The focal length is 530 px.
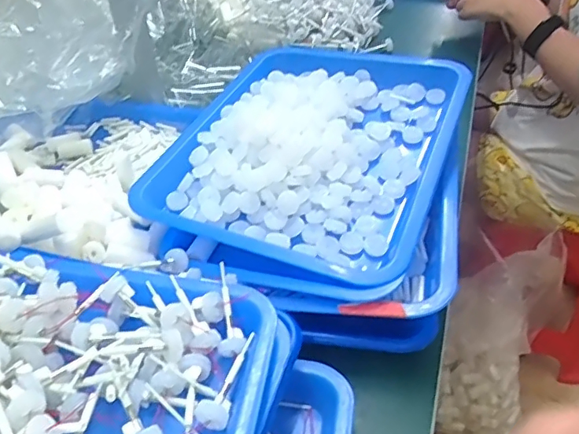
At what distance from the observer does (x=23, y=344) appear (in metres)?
0.326

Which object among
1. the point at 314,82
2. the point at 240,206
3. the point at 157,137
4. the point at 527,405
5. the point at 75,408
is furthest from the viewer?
the point at 527,405

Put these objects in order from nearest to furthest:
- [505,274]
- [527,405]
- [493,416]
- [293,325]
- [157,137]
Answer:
[293,325] < [157,137] < [505,274] < [493,416] < [527,405]

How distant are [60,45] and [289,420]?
0.495 metres

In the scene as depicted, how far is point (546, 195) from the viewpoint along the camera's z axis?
96.1 centimetres

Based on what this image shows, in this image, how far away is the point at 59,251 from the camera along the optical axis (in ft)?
1.527

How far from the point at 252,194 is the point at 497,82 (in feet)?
3.542

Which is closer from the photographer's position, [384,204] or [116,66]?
[384,204]

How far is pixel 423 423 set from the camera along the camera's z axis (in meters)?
0.396

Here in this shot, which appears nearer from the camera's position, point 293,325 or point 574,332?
point 293,325

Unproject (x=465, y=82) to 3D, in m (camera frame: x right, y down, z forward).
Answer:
(0.182, -0.140, 0.552)

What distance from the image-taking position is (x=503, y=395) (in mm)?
1051

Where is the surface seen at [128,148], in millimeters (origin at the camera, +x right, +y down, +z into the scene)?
(-205, -88, 681)

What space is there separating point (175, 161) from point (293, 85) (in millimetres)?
169

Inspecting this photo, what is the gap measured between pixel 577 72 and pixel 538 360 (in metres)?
0.711

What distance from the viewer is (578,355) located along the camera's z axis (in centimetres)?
126.6

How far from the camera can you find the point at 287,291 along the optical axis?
418 millimetres

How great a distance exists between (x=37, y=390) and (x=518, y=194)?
34.83 inches

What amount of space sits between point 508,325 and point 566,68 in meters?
0.522

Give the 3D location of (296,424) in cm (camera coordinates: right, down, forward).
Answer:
(0.5, 15.0, 38.4)

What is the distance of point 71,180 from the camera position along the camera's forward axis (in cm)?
60.3

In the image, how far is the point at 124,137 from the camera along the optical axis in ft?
2.319

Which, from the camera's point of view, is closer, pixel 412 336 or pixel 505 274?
pixel 412 336
